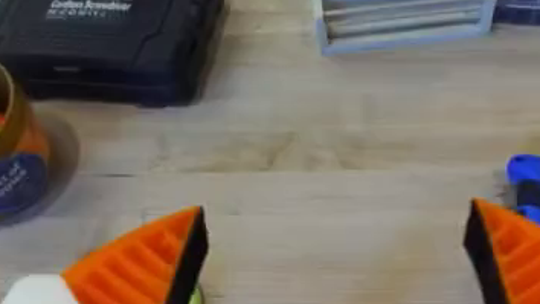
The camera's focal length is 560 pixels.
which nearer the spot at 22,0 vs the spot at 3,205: spot at 3,205
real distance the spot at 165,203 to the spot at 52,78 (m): 0.18
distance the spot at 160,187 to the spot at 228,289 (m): 0.13
